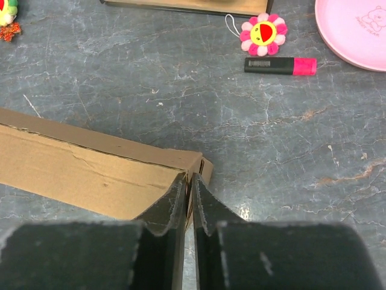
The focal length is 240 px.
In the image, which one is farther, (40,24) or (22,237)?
(40,24)

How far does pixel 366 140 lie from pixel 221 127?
0.211 m

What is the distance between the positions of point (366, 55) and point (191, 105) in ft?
0.903

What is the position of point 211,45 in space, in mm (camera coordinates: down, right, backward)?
(-166, 33, -391)

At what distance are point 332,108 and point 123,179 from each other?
325 mm

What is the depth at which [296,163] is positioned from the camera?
0.345 meters

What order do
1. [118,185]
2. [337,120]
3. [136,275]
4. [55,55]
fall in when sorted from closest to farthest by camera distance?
[136,275]
[118,185]
[337,120]
[55,55]

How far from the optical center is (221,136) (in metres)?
0.364

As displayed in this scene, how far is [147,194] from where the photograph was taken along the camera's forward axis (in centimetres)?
17.6

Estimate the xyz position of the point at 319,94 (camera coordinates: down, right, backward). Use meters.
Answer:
(-0.078, 0.195, -0.357)

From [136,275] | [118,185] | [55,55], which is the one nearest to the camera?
[136,275]

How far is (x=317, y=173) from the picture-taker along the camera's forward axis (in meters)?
0.339

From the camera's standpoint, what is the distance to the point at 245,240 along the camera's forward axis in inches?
1.28

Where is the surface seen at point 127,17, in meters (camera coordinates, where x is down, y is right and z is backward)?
(-0.230, -0.116, -0.419)

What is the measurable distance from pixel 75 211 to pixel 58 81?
0.749 ft

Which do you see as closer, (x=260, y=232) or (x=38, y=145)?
(x=260, y=232)

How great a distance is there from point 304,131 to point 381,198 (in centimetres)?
13.7

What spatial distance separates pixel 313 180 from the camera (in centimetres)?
33.8

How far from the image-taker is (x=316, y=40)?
372 millimetres

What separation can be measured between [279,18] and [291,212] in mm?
293

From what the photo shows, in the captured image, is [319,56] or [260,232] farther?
[319,56]

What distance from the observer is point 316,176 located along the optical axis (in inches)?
13.34

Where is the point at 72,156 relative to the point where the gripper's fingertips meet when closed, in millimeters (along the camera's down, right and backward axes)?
(-12, -94, -40)

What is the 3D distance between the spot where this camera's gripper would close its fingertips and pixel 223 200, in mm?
214

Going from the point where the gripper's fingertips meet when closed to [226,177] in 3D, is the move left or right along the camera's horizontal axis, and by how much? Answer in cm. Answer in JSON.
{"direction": "right", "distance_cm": 5.4}

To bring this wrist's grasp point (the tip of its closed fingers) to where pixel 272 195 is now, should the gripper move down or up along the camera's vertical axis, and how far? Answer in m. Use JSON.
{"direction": "down", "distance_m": 0.052}

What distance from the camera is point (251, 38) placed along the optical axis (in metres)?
0.371
